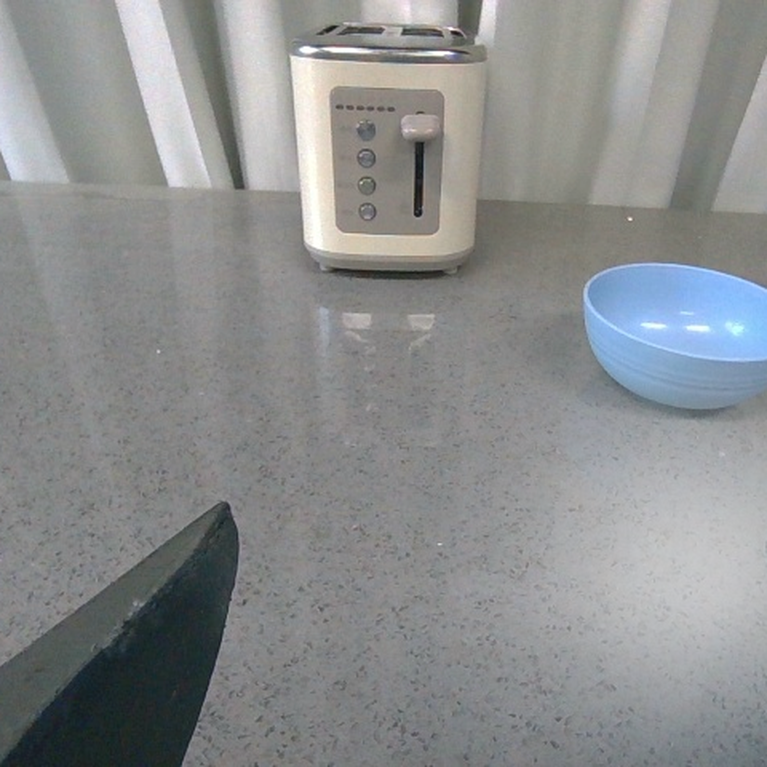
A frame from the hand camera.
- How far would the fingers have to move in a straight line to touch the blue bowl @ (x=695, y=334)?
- 0.410 m.
